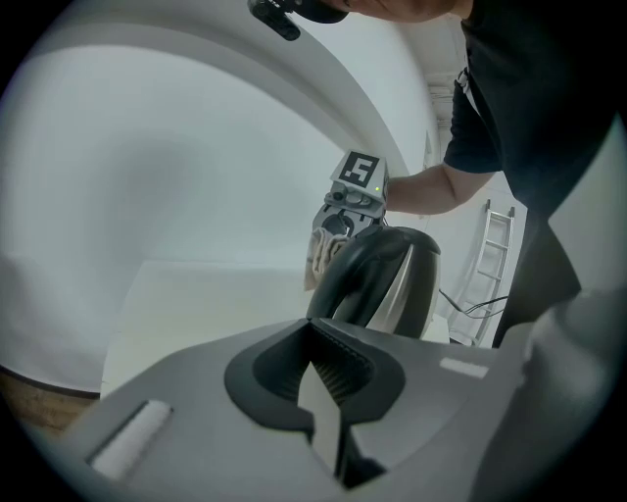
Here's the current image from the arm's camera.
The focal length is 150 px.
Prompt: So how far away from us is the cloth at 318,258 in this picture? (in cm) Leave out the unit.
Response: 21.4

Prompt: Along the viewing direction, how far away is the kettle at 387,279? (in cm) Leave out the unit.
Response: 15.0

Prompt: Given the surface at 217,229 and the surface at 265,311, return the one closer to the camera.
Response: surface at 265,311

Prompt: Find out if the surface at 391,259 is farther than 8cm from the camera
Return a boolean.
Response: True

Prompt: Camera-wise, the surface at 285,183 or the surface at 446,291, which is closer?
Response: surface at 285,183

